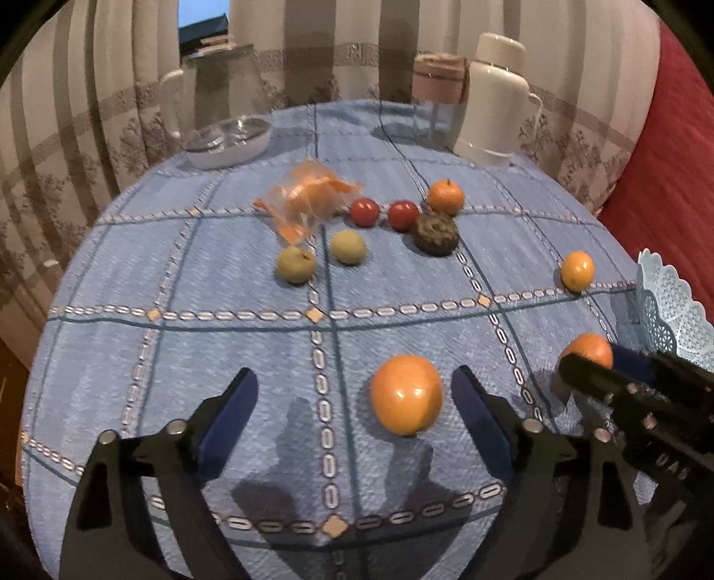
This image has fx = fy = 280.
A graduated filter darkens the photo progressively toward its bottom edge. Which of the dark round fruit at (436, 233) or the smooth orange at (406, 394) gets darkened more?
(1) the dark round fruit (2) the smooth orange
2
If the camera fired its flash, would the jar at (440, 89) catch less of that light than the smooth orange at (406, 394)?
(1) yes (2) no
1
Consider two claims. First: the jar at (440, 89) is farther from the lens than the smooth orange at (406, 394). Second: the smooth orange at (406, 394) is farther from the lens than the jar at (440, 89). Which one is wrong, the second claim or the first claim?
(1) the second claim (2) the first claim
1
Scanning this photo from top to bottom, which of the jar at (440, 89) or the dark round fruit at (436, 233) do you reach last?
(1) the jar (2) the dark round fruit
2
